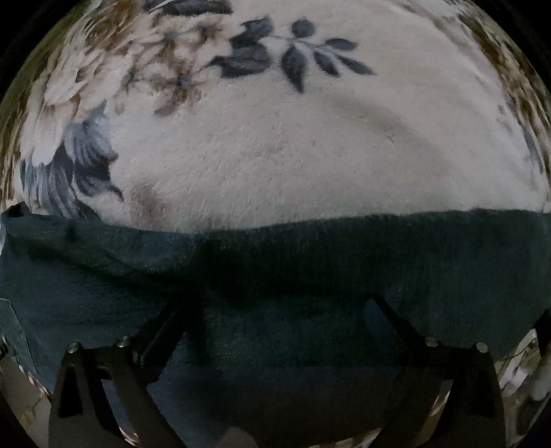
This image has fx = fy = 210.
Please report the distance between the lens and point x=259, y=233.
Answer: Looking through the camera, point x=259, y=233 is about 131 millimeters away.
Distance of point x=260, y=234 from the lens?
Answer: Point x=260, y=234 is at a depth of 131 millimeters.
Now find how far point x=258, y=116 is from point x=236, y=241.
Answer: The actual distance between point x=236, y=241 and point x=258, y=116 is close to 82 millimeters.
What's the z-distance of point x=385, y=114 from the camera?
Answer: Point x=385, y=114 appears at a camera distance of 123 millimeters.
Determine the distance from point x=154, y=281 to point x=240, y=91.
Answer: The distance of point x=154, y=281 from point x=240, y=91 is about 138 millimeters.
I need the actual distance from point x=259, y=233 to point x=385, y=114, not the on-screen one.
Answer: Point x=259, y=233 and point x=385, y=114 are 126 millimeters apart.
How much distance separates the camera from point x=236, y=241?
Answer: Point x=236, y=241 has a depth from the camera of 129 millimeters.
Tell me the distance from the viewpoint to point x=154, y=281.
Answer: Seen from the camera, point x=154, y=281 lies at a depth of 117 millimeters.
